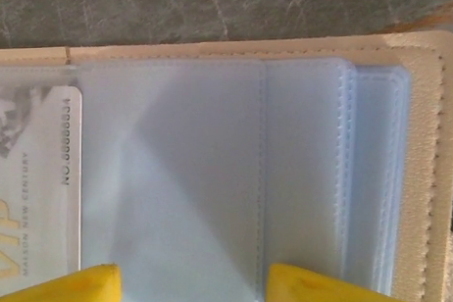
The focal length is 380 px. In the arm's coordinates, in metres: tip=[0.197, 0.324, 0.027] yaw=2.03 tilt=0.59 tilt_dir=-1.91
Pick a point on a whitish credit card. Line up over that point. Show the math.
Whitish credit card: at (18, 137)
Going straight down, the gripper lands at: (203, 276)
Offset right in the picture ~ -0.060 m
Offset up in the picture ~ 0.034 m
Picture right, in the arm's axes = (cos(yaw), sin(yaw)) = (cos(2.03), sin(2.03)) = (-0.443, 0.896)
Picture up, in the arm's axes = (-sin(yaw), cos(yaw)) = (-0.896, -0.443)
Move = offset right * picture right + offset up * picture up = -0.060 * (-0.443, 0.896) + 0.034 * (-0.896, -0.443) = (-0.004, -0.069) m
Goal = tip + move = (0.197, 0.324) + (-0.004, -0.069) = (0.193, 0.255) m
Distance to move = sqrt((-0.004)**2 + (-0.069)**2) = 0.069 m
Lined up already (within 0.02 m)? 0.069 >= 0.02, so no
